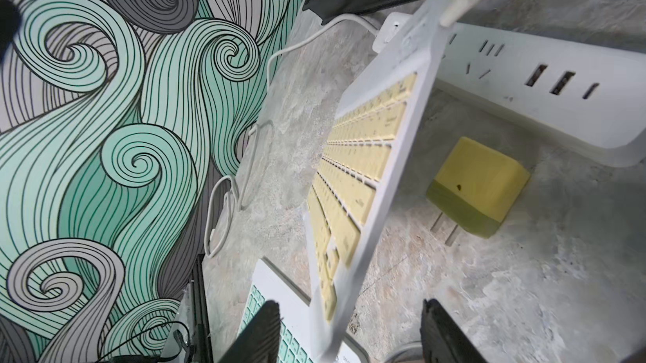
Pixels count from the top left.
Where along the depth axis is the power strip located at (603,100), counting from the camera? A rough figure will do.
118 mm.

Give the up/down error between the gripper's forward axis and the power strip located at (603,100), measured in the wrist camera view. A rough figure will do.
Up 59 mm.

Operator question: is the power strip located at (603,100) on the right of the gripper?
Yes.

